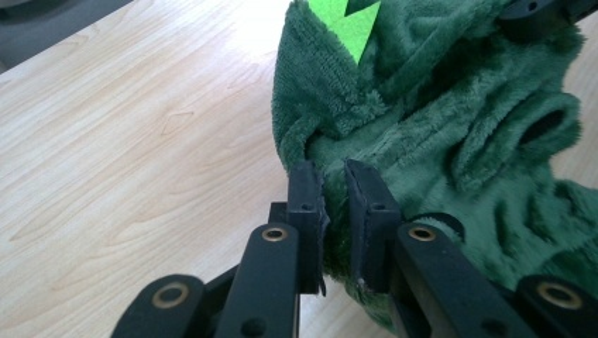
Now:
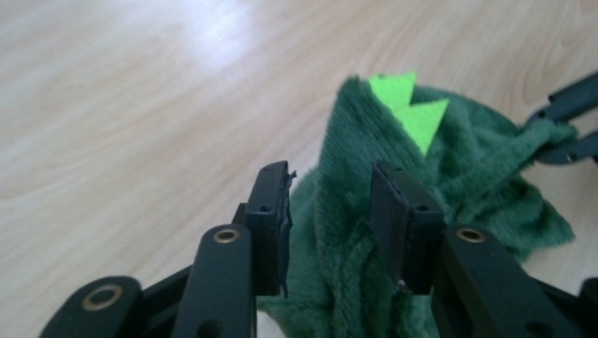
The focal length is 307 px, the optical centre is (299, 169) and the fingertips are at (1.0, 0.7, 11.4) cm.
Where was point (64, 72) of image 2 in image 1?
[175, 99]
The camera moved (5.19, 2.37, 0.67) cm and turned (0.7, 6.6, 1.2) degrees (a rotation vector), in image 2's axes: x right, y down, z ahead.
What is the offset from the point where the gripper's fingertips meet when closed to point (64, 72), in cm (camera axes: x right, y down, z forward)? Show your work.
In image 1: (175, 99)
Lens distortion: small
Corrected for the turn = (175, 99) rotated by (-0.7, -6.6, -1.2) degrees = (131, 102)
Shift in x = 131 - 64 = 67 px
Pixels from centre = 131 - 299 = -168 px
Depth = (focal length · move right - pixels from centre · move ahead) / shift = (307 · 5.19 - (-168) · 0.67) / 67 = (1593.33 - (-112.56)) / 67 = 1705.89 / 67 = 25.5 cm
Right of the camera ≈ -19.8 cm
Down from the camera ≈ -8.1 cm
From the fingertips = (right, down, depth) - fingertips = (-19.8, -8.1, 25.5) - (1.0, 0.7, 11.4) = (-20.8, -8.8, 14.1) cm
If I closed now, would that point be between the fingertips? no
